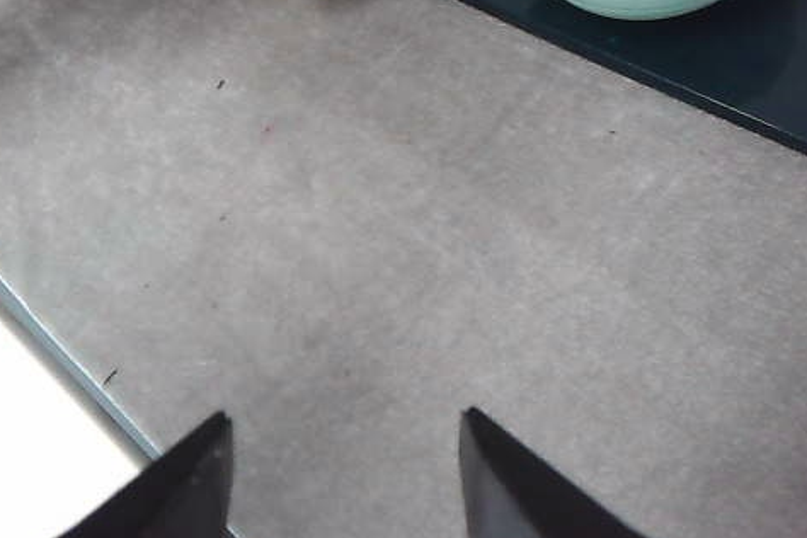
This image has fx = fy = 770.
For the tool to point directly at the dark tray seen at <777, 58>, does it move up or down in the camera picture?

up

Could you tell me how far to the left or right the dark tray seen at <777, 58> is from the fingers?

169 mm right

How far forward, along the gripper's axis, is the dark tray seen at <777, 58> from the tips of the jaws?

204 mm

